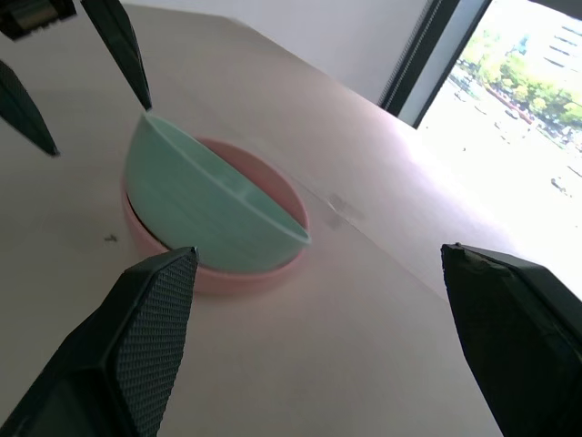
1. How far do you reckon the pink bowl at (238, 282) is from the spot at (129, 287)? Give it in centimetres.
roughly 15.8 centimeters
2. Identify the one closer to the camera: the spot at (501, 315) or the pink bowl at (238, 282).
the spot at (501, 315)
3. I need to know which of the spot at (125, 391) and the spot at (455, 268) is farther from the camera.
the spot at (455, 268)
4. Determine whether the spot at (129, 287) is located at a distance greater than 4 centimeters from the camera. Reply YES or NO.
YES
